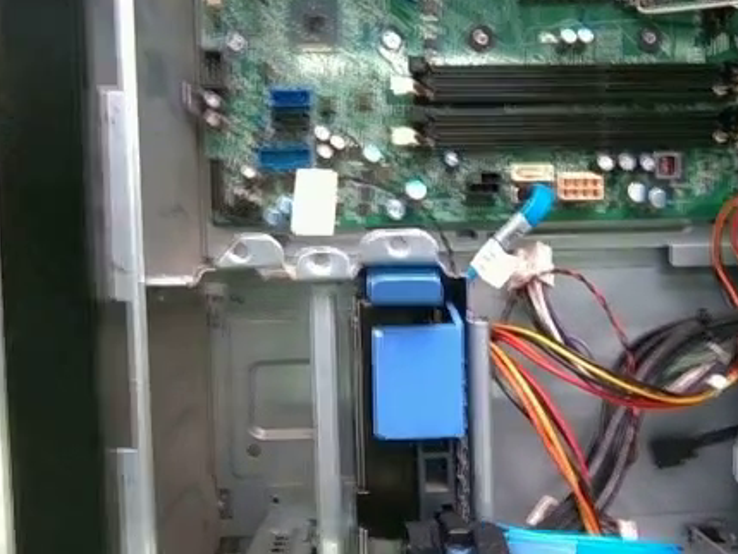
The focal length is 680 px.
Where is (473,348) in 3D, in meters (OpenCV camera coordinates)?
(0.027, 0.018, 0.172)

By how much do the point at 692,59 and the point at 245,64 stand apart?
20.2cm

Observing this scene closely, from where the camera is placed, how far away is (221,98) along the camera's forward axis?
30.2 centimetres

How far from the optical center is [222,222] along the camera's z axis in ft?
1.01

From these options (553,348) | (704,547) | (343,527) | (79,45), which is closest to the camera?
(79,45)

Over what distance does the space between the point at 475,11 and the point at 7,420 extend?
0.819 feet

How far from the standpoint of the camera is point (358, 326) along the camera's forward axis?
0.540 feet

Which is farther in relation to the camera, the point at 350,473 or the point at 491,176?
the point at 491,176

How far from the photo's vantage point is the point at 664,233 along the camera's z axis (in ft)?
1.02

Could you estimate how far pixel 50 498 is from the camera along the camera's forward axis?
0.15 metres

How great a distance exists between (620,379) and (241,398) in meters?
0.17

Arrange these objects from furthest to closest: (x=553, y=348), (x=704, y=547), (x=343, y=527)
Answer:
(x=704, y=547), (x=553, y=348), (x=343, y=527)

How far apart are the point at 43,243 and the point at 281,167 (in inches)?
6.46

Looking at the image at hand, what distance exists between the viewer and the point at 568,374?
0.25 meters

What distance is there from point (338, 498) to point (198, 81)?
20.2 centimetres

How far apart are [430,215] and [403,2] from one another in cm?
9.6

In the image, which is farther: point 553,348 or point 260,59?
point 260,59

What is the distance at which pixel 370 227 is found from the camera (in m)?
0.31

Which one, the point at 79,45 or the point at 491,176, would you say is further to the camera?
the point at 491,176

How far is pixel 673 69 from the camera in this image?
297 millimetres

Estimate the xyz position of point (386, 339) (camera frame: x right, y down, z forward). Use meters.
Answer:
(0.004, 0.015, 0.161)

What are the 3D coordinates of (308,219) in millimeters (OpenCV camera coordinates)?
(-21, -20, 243)

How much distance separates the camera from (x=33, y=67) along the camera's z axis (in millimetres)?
144
